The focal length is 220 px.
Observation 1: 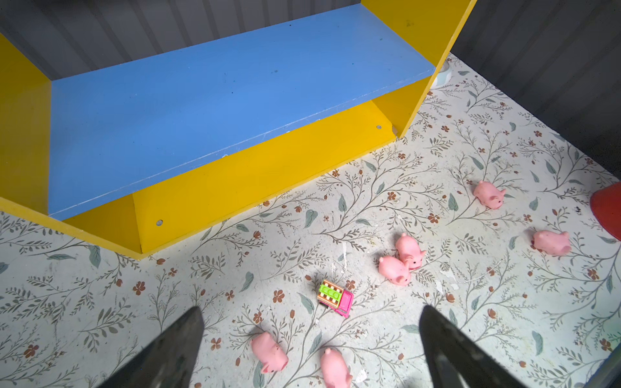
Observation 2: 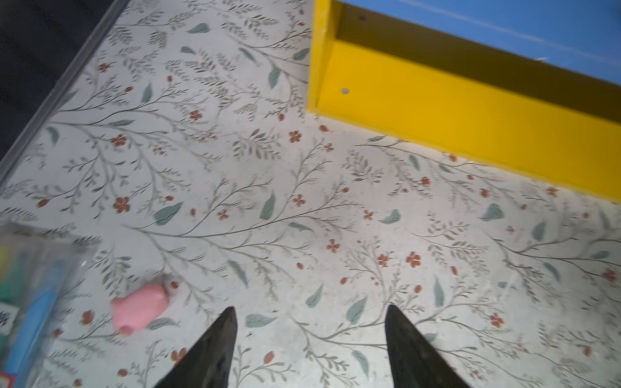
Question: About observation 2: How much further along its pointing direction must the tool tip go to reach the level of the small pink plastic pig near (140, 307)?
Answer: 7.2cm

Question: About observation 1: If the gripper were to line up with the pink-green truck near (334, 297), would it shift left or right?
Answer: right

